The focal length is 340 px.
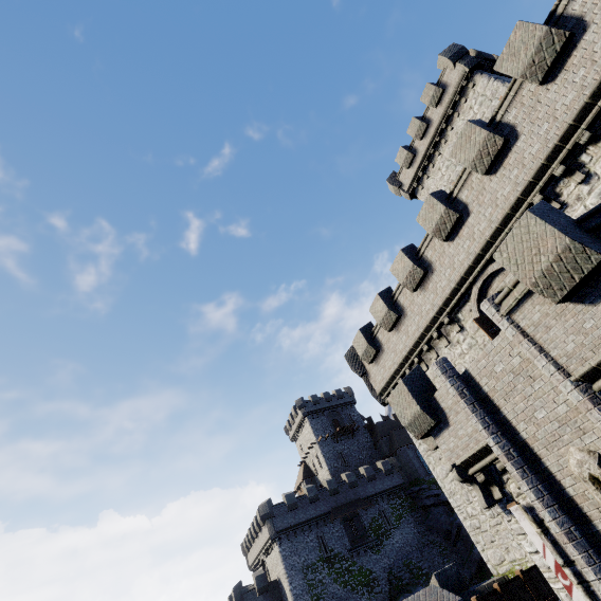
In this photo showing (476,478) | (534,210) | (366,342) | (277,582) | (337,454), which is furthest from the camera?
(337,454)

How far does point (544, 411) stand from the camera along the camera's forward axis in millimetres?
8995

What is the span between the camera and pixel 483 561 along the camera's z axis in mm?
40792

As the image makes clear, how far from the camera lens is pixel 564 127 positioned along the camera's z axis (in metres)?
10.7

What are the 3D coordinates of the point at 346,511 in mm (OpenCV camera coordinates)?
(5903, 26891, 43065)

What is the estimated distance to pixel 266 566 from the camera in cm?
4457

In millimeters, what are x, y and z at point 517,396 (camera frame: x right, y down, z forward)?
(6094, 2686, 9607)

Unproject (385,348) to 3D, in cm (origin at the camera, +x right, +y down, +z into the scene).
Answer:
(492, 278, 1959)

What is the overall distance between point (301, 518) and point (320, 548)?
12.2 feet

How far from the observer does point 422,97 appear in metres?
28.4

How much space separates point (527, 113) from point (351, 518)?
4727cm

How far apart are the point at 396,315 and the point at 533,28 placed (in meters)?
12.0

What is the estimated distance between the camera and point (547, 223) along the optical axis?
24.8 ft

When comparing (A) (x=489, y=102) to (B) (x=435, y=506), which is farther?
(B) (x=435, y=506)

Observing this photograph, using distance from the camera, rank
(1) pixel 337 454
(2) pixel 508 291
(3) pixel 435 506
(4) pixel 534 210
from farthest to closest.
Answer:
(1) pixel 337 454
(3) pixel 435 506
(2) pixel 508 291
(4) pixel 534 210

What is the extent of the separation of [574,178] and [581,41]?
380cm

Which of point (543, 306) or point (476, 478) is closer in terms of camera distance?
point (543, 306)

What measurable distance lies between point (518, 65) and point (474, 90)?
55.8 ft

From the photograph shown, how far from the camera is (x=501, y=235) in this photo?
13.0 m

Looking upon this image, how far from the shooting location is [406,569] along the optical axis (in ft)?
133

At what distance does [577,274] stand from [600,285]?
0.59 meters

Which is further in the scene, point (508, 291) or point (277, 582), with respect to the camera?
point (277, 582)

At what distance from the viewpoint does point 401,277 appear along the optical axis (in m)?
17.1
